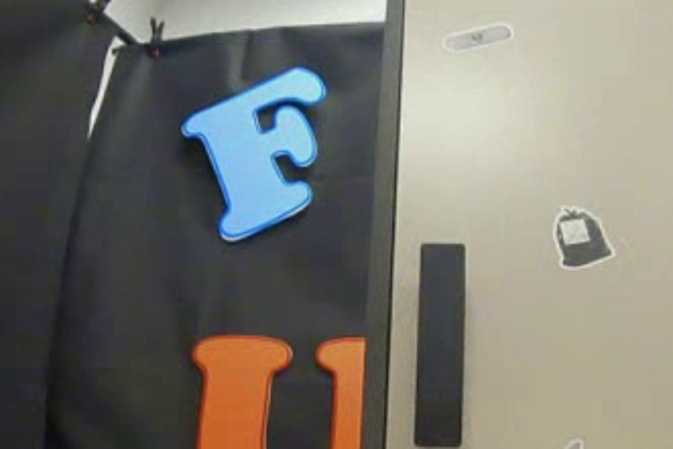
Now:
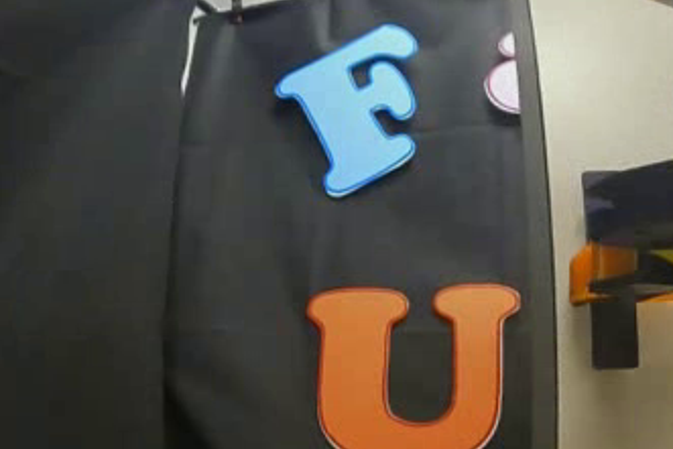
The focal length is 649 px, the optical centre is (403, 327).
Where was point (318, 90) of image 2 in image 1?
[223, 131]
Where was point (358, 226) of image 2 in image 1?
[249, 272]
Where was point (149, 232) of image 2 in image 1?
[43, 264]
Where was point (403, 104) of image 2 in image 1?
[305, 151]
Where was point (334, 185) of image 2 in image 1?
[229, 229]
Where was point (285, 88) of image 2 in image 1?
[191, 127]
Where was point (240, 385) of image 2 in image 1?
[121, 422]
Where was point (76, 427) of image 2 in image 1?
out of view
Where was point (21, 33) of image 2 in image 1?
out of view
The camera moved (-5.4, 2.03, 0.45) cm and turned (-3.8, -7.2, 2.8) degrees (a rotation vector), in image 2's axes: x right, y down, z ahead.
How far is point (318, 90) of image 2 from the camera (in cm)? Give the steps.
Same point in image 1: (223, 131)
Lens distortion: too large to triangulate
Depth: about 103.4 cm
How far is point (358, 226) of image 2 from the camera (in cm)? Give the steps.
Same point in image 1: (249, 272)
Lens distortion: too large to triangulate
Depth: about 96.7 cm
